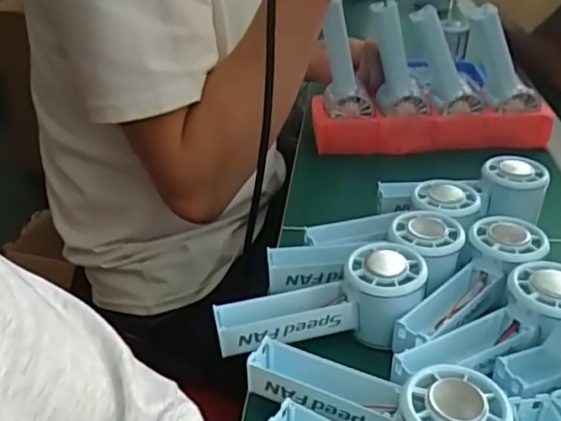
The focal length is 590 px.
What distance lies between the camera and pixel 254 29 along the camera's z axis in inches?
18.82

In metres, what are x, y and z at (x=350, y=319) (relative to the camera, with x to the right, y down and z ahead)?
(0.050, 0.078, 0.415)

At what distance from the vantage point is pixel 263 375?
35.8cm

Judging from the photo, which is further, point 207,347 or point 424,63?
point 424,63

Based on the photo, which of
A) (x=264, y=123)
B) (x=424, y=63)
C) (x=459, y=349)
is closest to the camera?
(x=459, y=349)

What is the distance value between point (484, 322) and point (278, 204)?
0.365m

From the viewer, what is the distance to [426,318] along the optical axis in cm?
41.0

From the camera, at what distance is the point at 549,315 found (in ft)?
1.214

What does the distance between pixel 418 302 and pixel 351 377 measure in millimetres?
78

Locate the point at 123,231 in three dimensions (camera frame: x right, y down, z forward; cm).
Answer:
(-17.6, 2.4, 65.7)

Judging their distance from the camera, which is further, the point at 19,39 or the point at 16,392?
the point at 19,39

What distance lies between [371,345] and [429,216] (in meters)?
0.116

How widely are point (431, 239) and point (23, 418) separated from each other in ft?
0.993

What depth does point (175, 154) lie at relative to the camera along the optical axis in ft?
1.657

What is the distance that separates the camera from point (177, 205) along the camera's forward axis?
1.810ft

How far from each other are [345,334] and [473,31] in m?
0.646

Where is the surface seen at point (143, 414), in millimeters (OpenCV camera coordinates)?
(-64, 95, 272)

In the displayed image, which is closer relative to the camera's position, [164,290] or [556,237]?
[556,237]

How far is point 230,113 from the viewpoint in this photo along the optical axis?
501mm

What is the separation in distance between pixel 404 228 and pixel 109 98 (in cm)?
26.2

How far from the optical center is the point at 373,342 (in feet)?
1.372

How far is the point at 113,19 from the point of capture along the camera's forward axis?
468 mm

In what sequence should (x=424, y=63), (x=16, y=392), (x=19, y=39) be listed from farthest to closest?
(x=19, y=39), (x=424, y=63), (x=16, y=392)
